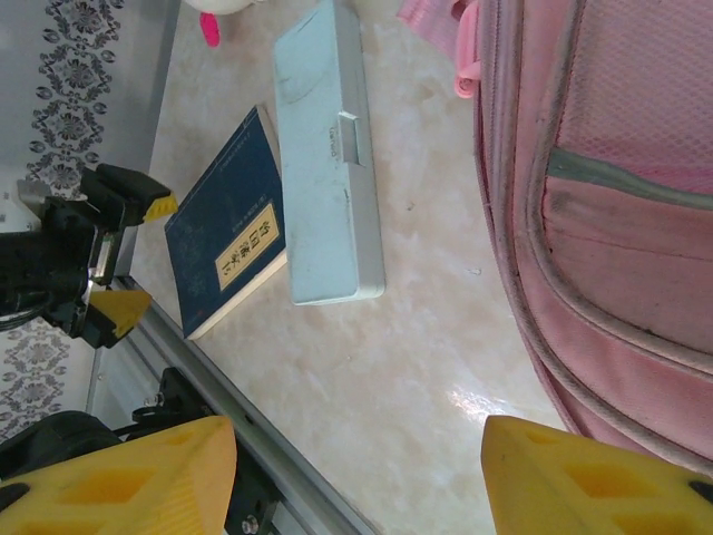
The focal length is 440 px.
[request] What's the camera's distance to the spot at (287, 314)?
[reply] About 13.2 in.
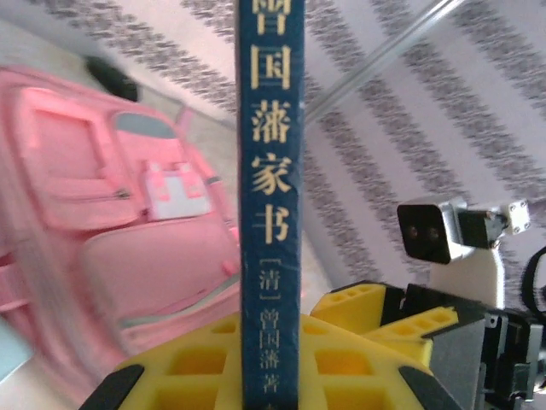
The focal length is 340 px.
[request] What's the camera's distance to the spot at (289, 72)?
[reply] About 2.0 in.
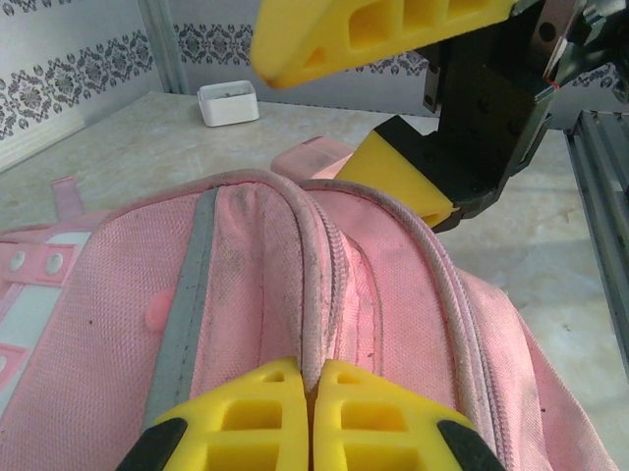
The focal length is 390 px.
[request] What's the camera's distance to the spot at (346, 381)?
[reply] About 3.2 in.
